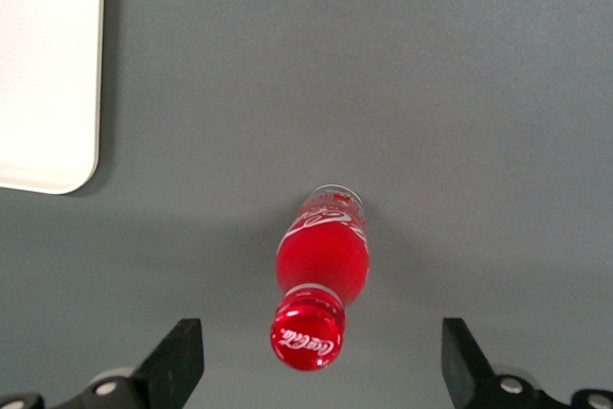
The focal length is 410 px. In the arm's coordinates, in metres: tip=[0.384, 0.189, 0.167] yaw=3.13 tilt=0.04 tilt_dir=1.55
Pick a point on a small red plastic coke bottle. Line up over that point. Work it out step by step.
Small red plastic coke bottle: at (323, 256)
Where the gripper would land: (318, 326)
Gap right in the picture ≈ -0.001 m
Gap up in the picture ≈ 0.010 m
Picture right, in the arm's axes = (cos(yaw), sin(yaw)) = (cos(3.13), sin(3.13)) = (-1.000, 0.012)
Picture up, in the arm's axes = (-sin(yaw), cos(yaw)) = (-0.012, -1.000)
Move = gap right × picture right + gap up × picture up = -0.001 × (-1.000, 0.012) + 0.010 × (-0.012, -1.000) = (0.001, -0.010) m
Goal = tip + move = (0.384, 0.189) + (0.001, -0.010) = (0.385, 0.179) m
Length of the move = √(0.001² + (-0.010)²) = 0.010 m
Lined up already (within 0.02 m)? 0.010 < 0.02, so yes
